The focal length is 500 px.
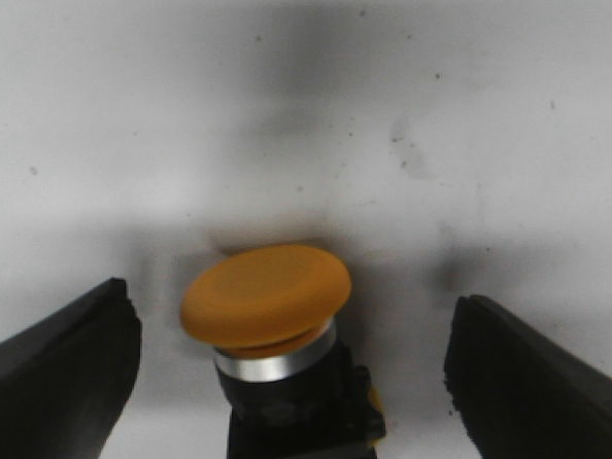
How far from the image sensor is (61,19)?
11.5 cm

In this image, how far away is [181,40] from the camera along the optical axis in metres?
0.117

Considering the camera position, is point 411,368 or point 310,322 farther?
point 411,368

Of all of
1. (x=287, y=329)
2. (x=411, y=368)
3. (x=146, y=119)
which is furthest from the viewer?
(x=411, y=368)

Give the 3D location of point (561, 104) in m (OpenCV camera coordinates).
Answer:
(0.063, -0.031, 0.126)

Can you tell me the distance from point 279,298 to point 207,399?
0.176 feet

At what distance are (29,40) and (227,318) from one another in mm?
79

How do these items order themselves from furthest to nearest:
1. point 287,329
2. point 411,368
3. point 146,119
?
1. point 411,368
2. point 146,119
3. point 287,329

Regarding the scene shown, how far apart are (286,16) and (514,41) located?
0.181 feet

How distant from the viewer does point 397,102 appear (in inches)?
4.86

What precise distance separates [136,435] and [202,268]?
0.052 m

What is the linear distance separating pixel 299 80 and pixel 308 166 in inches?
0.82

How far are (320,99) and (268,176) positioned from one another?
0.023 m

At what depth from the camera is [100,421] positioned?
0.096m

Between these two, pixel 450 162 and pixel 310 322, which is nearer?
pixel 310 322

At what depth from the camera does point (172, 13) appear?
11.6cm

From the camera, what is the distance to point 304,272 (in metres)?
0.111

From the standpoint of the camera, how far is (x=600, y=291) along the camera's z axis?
5.47 inches

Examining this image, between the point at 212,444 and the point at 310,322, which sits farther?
the point at 212,444

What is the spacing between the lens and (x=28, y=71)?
0.385ft

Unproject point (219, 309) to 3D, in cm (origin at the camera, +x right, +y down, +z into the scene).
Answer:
(-1.8, 1.6, 10.5)

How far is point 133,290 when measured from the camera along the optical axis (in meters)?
0.132

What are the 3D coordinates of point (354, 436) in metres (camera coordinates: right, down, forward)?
(0.011, 0.046, 0.115)
